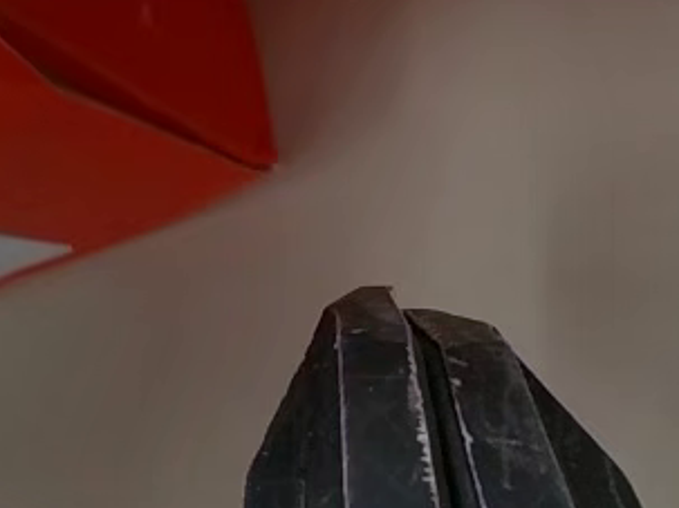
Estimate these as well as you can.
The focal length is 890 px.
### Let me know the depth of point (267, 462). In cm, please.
about 7.1 cm

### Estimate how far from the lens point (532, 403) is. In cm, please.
about 7.1 cm

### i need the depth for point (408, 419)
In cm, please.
about 6.8 cm

